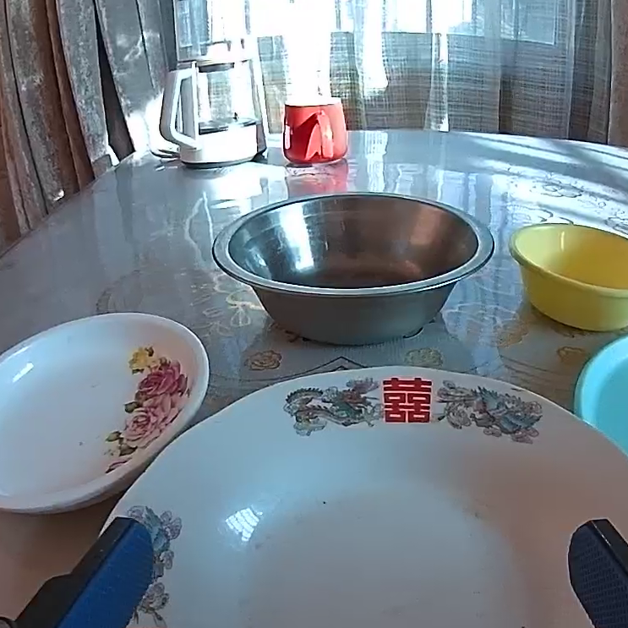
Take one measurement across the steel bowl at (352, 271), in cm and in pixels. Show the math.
Physical size ≈ 14.4 cm
Edge pixels: (221, 269), (479, 269)
Size in the image = 479 - 221 = 258 px
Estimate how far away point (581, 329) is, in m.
0.321
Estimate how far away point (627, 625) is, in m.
0.077
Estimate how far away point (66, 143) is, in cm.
104.3
